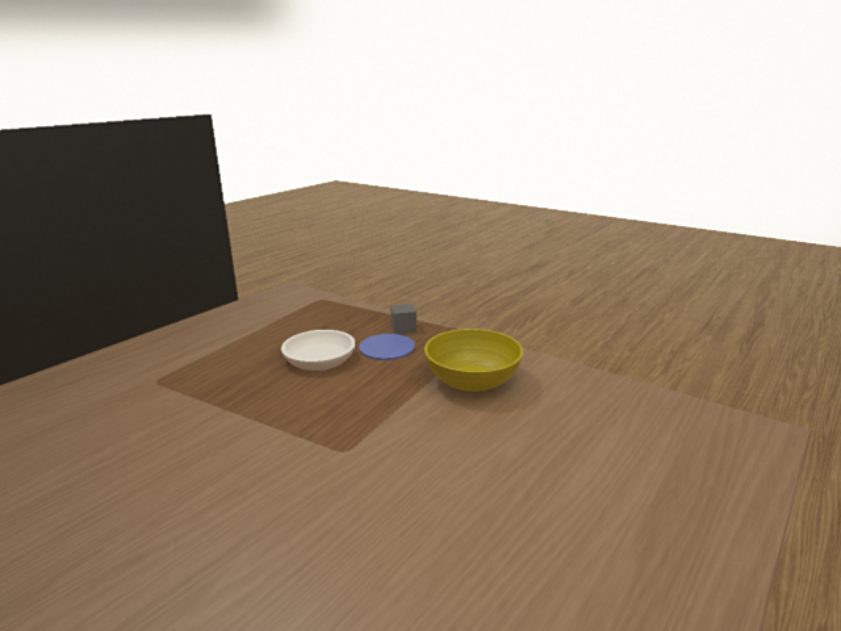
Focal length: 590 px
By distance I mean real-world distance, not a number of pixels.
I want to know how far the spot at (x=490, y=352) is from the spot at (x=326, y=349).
About 10 inches.
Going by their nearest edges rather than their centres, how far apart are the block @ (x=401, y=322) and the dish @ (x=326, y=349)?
About 3 inches.
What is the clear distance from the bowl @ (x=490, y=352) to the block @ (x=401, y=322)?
About 4 inches.
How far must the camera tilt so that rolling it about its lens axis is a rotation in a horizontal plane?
About 67°.
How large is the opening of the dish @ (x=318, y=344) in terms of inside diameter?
About 4 inches.
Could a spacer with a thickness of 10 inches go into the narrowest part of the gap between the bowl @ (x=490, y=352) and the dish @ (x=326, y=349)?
No.
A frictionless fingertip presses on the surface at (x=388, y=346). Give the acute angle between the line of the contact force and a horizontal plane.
About 90°.
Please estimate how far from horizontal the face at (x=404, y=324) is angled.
About 90°.
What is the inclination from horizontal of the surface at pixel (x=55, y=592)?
About 0°.
